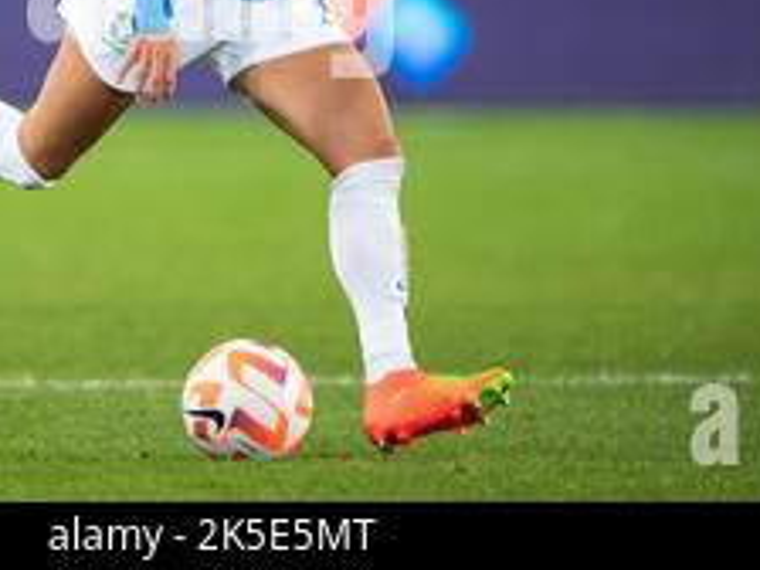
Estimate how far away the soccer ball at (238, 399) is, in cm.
1198.4
